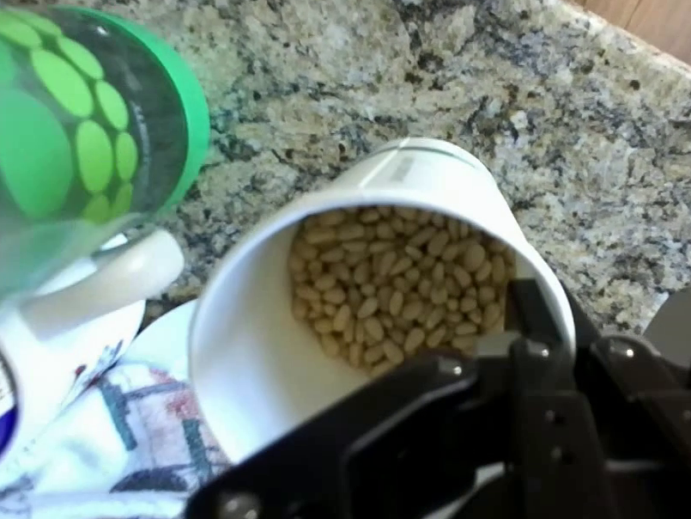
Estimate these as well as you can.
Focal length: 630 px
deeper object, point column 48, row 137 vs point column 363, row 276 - point column 363, row 276
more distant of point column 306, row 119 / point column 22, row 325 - point column 306, row 119
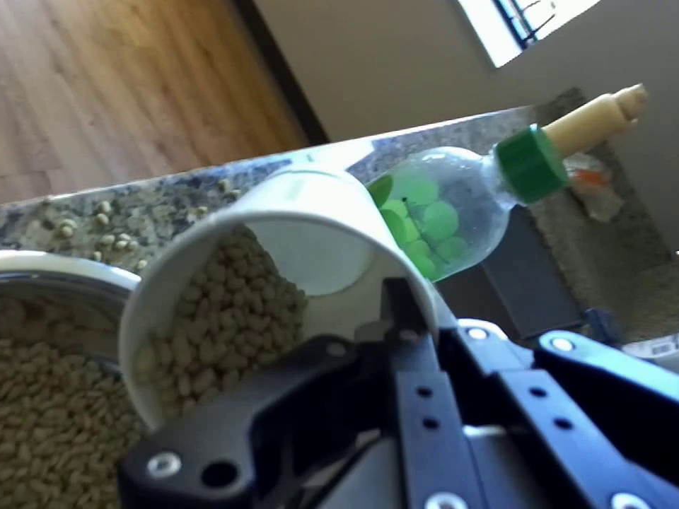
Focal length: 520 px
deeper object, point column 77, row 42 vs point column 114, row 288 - point column 77, row 42
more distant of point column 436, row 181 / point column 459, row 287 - point column 459, row 287
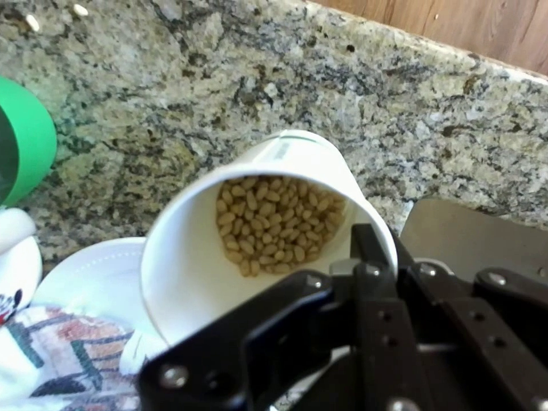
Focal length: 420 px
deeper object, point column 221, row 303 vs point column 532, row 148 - point column 532, row 148
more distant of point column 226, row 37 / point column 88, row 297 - point column 88, row 297
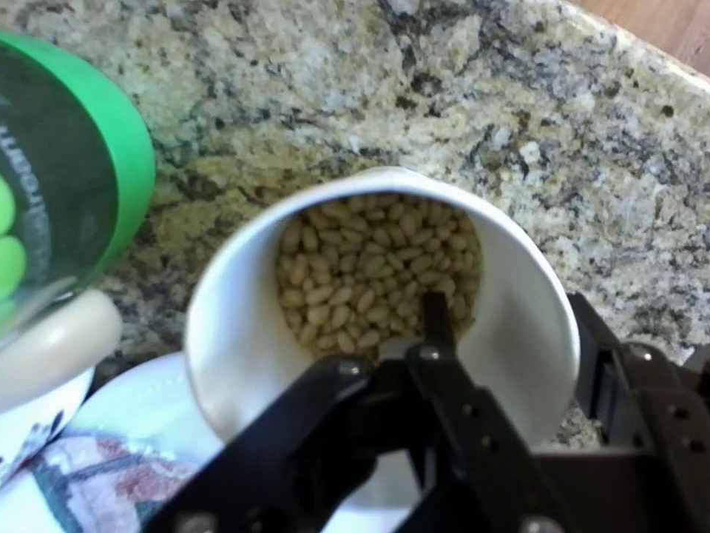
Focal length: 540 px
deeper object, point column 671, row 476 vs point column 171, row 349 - point column 171, row 349
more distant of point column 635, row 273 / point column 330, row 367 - point column 635, row 273
